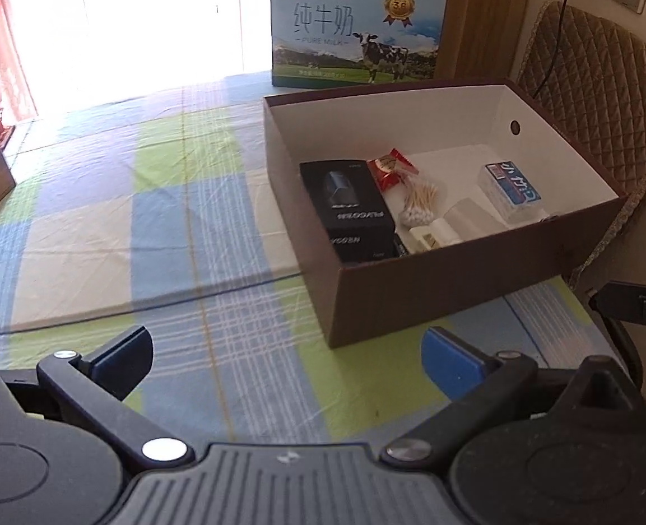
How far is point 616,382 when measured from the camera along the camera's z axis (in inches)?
2.95

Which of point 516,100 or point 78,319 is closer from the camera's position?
point 78,319

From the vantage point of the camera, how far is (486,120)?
551 millimetres

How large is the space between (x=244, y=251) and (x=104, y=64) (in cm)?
152.3

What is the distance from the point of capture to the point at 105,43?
4.512 feet

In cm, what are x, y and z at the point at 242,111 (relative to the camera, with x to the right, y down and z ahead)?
(-12.5, -23.6, 61.6)

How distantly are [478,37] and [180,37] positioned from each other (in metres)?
1.264

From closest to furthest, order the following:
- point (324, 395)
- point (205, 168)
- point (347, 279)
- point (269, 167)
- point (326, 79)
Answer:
point (347, 279) → point (324, 395) → point (269, 167) → point (205, 168) → point (326, 79)

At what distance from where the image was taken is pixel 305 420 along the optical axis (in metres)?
0.331

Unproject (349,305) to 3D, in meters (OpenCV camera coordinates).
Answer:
(0.020, 0.033, 0.321)

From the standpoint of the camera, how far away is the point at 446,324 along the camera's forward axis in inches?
15.67

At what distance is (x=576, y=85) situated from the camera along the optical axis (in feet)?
2.333

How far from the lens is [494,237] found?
0.312 metres

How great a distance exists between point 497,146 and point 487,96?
3.34 inches

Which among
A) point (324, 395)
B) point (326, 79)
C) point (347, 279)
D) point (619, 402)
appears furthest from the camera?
point (326, 79)

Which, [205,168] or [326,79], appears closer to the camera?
[205,168]

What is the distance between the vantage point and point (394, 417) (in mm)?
336

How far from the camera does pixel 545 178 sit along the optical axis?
48.6cm

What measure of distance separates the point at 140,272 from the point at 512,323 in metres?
0.395

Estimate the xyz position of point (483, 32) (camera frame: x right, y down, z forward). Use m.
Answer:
(0.391, -0.527, 0.822)

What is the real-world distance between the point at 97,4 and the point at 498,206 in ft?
5.348

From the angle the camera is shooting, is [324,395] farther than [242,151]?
No

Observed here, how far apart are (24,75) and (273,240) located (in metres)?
1.355
